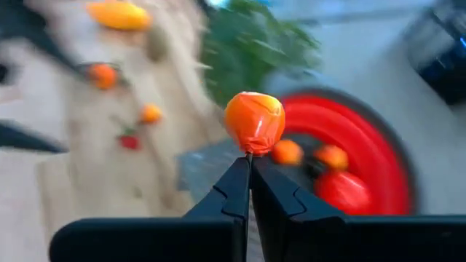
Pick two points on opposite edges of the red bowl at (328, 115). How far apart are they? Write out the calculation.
True span ≈ 16.6 cm
Edge pixels: (299, 93), (413, 201)
Span in the image = √((413 − 299)² + (201 − 93)²) = 157 px
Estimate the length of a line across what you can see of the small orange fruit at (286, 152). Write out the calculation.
True span ≈ 2.9 cm
Edge pixels: (286, 163), (288, 139)
Span in the image = √((288 − 286)² + (163 − 139)²) = 24 px
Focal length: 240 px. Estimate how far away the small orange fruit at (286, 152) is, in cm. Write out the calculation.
Depth = focal length × true span / span in the image = 240 × 2.9 / 24 = 29.0 cm
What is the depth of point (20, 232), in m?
0.320
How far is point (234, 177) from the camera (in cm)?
8.3
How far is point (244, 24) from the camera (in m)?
0.304
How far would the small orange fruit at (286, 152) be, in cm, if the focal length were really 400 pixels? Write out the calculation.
Depth = focal length × true span / span in the image = 400 × 2.9 / 24 = 48.3 cm
